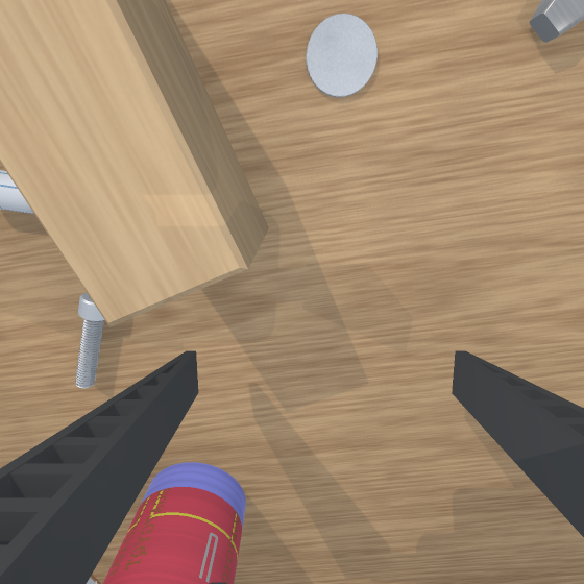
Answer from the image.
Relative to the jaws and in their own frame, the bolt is 10.0 centimetres left, 0.5 centimetres up and 1.8 centimetres forward.
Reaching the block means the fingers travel 4.8 centimetres left, 6.9 centimetres up and 4.6 centimetres back.
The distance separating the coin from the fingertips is 11.2 centimetres.
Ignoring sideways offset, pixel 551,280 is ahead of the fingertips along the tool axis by 2.3 centimetres.
